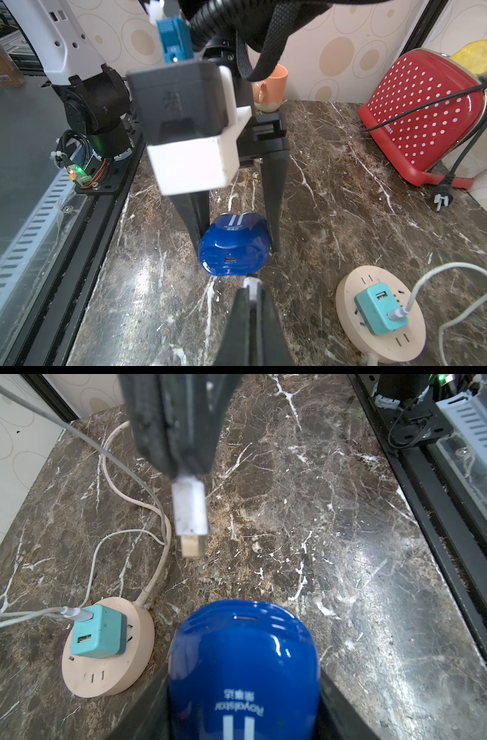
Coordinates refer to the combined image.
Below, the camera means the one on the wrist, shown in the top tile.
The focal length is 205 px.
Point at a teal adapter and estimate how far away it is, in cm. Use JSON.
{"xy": [378, 312], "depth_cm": 21.4}
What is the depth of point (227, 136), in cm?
8.6
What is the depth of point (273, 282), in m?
0.29
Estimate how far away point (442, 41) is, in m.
0.54
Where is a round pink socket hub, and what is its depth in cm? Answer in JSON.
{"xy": [403, 342], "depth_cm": 24.0}
